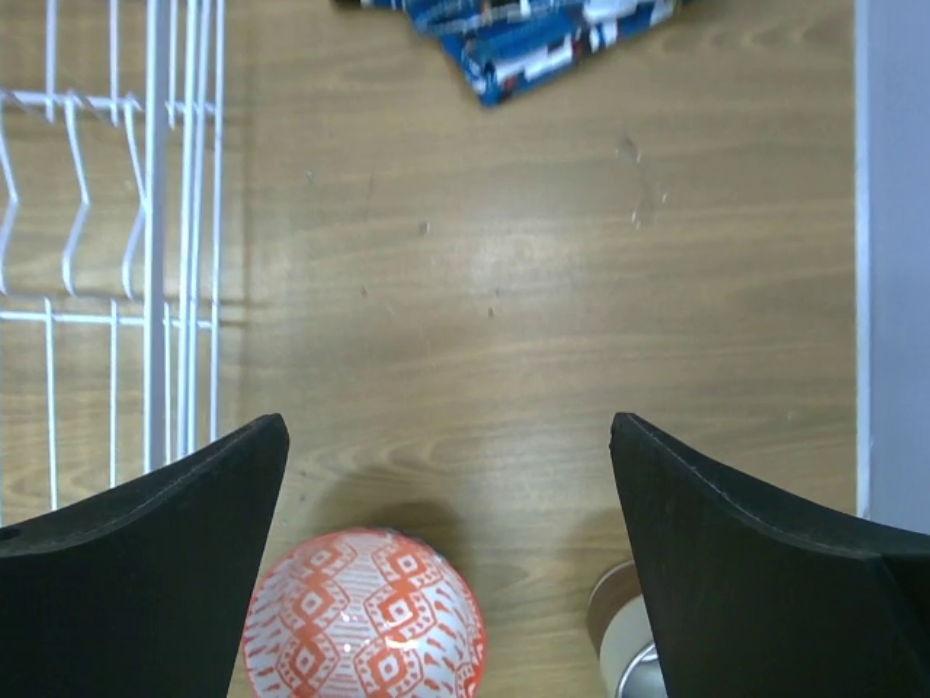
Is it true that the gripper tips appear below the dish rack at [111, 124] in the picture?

Yes.

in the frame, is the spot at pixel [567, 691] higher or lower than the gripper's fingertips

The spot at pixel [567, 691] is lower in the frame.

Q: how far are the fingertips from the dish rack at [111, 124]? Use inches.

The dish rack is 11.1 inches away.

